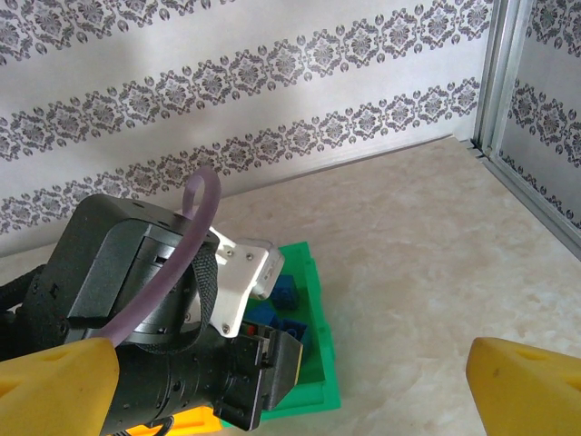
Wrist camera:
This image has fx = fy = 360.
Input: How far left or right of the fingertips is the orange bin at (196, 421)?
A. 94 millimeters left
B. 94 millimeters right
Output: A
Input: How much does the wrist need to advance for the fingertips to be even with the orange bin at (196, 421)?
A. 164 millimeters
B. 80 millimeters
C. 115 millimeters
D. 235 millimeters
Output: A
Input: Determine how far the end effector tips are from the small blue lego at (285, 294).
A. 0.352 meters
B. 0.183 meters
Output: A
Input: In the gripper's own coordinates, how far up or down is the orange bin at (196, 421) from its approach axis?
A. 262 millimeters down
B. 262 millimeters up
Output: A
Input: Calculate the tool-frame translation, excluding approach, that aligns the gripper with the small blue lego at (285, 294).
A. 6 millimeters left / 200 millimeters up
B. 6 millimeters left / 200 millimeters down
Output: B
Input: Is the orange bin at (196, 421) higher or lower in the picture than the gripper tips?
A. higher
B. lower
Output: B
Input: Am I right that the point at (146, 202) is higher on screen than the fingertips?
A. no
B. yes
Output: B
